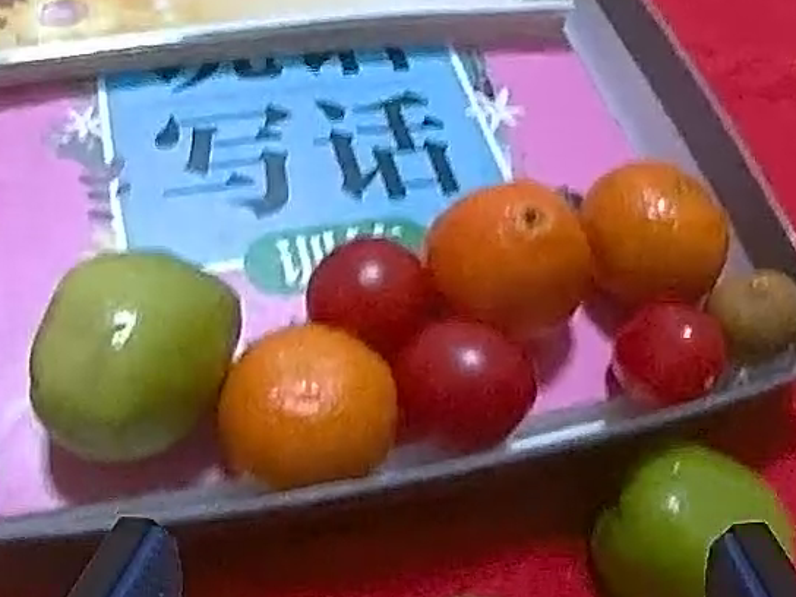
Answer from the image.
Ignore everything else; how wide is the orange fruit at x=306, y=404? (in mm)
approx. 38 mm
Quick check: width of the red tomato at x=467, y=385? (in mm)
approx. 32 mm
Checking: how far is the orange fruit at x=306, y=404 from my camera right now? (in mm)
approx. 180 mm
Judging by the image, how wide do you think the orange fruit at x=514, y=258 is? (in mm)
approx. 37 mm
